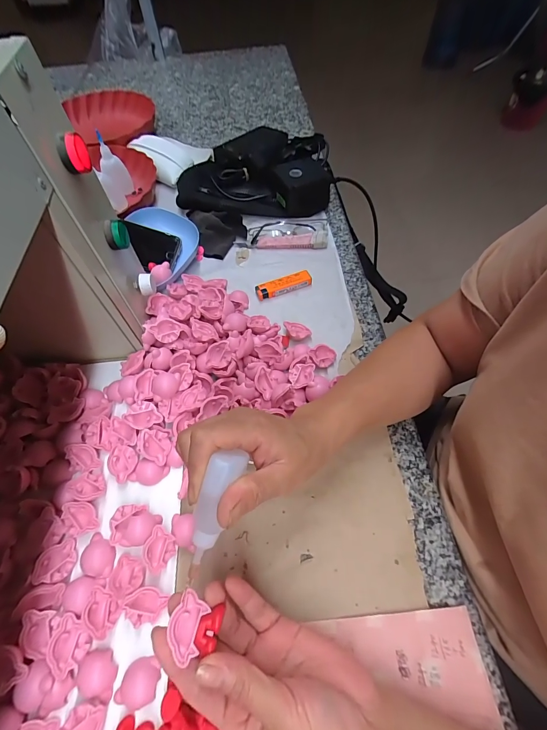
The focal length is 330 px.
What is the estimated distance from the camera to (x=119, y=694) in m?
0.250

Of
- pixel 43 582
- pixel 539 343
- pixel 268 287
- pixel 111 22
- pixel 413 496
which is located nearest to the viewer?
pixel 539 343

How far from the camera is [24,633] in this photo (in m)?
0.257

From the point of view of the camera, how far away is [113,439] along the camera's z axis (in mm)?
344

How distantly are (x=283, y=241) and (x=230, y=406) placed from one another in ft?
0.974

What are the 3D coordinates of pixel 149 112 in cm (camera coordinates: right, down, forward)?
(-28.4, -57.9, 75.6)

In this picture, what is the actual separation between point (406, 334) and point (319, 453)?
0.602 ft

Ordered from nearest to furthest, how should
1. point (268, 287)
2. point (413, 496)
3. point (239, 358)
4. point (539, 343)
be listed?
point (539, 343) → point (413, 496) → point (239, 358) → point (268, 287)

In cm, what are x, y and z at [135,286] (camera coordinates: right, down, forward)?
(-16.5, -9.4, 39.5)

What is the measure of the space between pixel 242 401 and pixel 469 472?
225 mm

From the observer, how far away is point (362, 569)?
0.299m

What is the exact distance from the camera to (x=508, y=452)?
0.801 feet

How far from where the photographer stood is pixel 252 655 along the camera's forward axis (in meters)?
0.231

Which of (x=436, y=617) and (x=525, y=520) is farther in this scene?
(x=436, y=617)

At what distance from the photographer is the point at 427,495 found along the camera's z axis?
330mm

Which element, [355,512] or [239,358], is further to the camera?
[239,358]

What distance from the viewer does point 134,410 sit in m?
0.341

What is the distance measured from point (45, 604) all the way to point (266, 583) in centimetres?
18.4

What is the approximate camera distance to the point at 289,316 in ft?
1.500

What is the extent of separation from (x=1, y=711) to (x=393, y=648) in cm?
29.4

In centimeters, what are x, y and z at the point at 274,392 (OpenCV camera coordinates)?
(0.1, 3.1, 37.3)

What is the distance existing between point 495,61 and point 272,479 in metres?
2.791

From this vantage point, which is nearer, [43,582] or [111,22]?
[43,582]
